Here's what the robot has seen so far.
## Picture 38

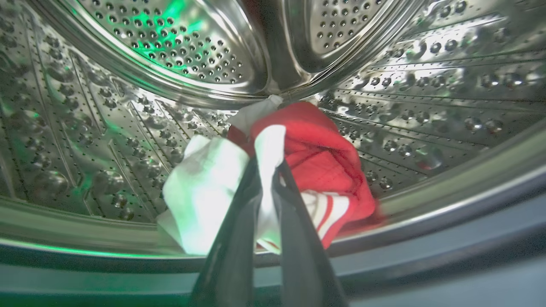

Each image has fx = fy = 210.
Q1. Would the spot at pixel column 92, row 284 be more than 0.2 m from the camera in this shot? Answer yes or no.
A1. No

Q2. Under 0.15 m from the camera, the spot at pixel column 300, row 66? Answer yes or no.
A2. No

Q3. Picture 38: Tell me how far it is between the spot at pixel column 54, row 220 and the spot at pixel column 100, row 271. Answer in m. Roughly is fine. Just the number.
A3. 0.04

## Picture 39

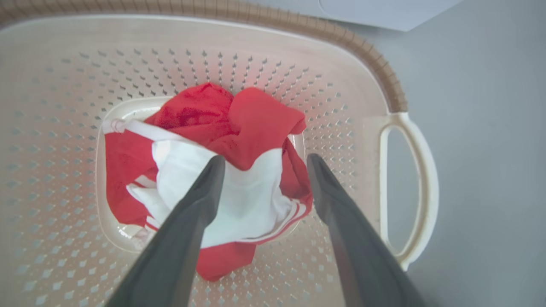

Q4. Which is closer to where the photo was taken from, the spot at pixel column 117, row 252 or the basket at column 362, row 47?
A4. basket at column 362, row 47

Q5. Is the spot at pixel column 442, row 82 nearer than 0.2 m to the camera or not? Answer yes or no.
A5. No

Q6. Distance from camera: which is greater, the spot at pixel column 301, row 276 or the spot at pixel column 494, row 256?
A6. spot at pixel column 494, row 256

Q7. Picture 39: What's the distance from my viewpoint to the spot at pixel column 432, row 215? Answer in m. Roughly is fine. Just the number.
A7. 0.14

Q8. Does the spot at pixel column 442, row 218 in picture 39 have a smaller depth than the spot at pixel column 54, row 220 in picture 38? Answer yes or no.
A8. No

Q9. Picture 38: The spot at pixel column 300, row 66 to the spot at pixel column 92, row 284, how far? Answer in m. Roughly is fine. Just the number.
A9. 0.37

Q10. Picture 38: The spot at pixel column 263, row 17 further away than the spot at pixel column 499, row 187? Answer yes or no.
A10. Yes

